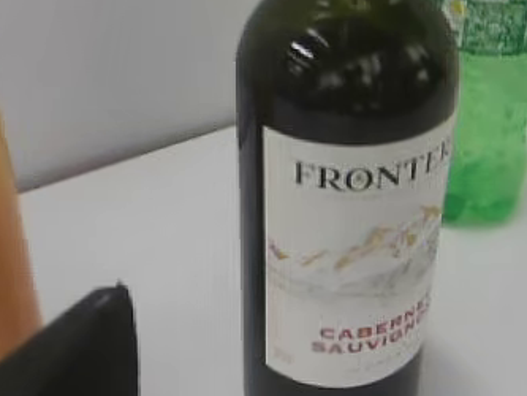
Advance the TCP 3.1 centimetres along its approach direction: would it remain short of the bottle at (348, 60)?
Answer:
Yep.
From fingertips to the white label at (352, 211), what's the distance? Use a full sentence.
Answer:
The Euclidean distance from the gripper fingertips to the white label at (352, 211) is 7.6 centimetres.
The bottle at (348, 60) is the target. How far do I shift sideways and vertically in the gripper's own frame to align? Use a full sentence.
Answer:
To center the bottle at (348, 60) on the tool axis, the gripper moves 0.2 centimetres to the left and 2.8 centimetres up.
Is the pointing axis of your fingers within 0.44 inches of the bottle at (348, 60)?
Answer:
Nope.
